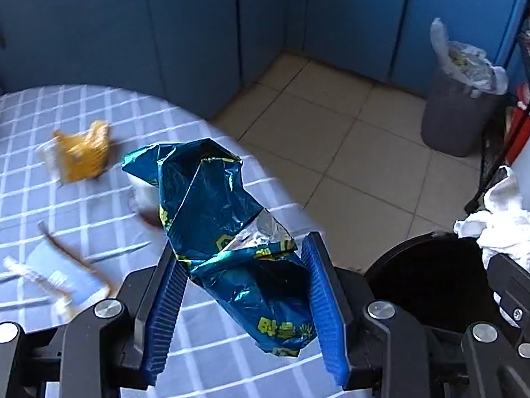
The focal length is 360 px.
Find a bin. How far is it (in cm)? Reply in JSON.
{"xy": [458, 111], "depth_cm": 94.7}
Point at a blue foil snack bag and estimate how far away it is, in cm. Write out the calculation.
Position in the image: (232, 246)
Endpoints: (187, 271), (271, 215)
Span in pixels = √((271 − 187)² + (271 − 215)²) = 101 px
Real span ≈ 3.0 cm
Depth = focal length × real span / span in pixels = 360 × 3.0 / 101 = 10.7 cm
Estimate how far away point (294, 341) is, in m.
0.099
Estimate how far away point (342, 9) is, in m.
1.188
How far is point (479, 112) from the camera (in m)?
0.905
